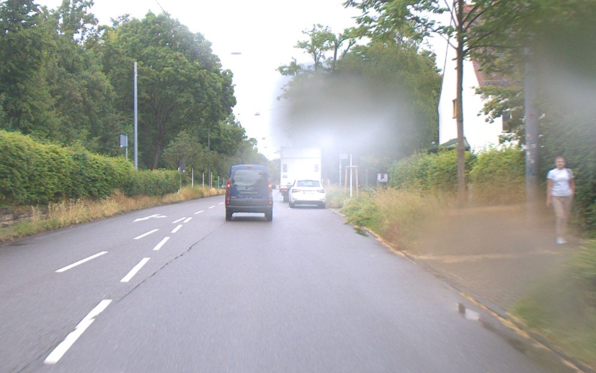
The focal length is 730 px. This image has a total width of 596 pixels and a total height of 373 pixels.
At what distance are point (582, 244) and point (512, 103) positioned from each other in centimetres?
1291

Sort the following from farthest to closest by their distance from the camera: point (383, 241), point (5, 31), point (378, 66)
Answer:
point (378, 66) > point (5, 31) > point (383, 241)

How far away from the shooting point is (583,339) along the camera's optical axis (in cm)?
645

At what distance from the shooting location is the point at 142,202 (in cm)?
3580

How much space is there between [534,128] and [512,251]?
585cm

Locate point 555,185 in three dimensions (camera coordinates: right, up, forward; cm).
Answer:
(525, 2, 1518)

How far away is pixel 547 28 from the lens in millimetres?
13275

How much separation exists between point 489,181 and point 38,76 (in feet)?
84.8

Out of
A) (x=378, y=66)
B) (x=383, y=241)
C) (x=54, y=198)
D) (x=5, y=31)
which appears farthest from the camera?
(x=378, y=66)

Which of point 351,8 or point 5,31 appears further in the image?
point 5,31

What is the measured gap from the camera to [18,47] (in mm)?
37645

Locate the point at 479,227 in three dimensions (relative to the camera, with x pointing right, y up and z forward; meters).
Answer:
(3.47, -0.74, 14.17)

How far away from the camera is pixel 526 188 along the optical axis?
66.9ft

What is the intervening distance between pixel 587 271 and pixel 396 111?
53.6 metres

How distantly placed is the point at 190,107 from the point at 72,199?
158 feet

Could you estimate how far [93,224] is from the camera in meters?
23.1

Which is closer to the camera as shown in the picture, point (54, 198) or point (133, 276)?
point (133, 276)

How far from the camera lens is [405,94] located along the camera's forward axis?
58.6 metres

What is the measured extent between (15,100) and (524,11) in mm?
31198

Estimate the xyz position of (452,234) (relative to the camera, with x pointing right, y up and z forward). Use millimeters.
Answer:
(2992, -879, 14344)

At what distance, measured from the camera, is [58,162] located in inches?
875

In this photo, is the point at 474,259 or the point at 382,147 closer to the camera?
the point at 474,259

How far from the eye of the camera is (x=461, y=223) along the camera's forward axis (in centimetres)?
1460
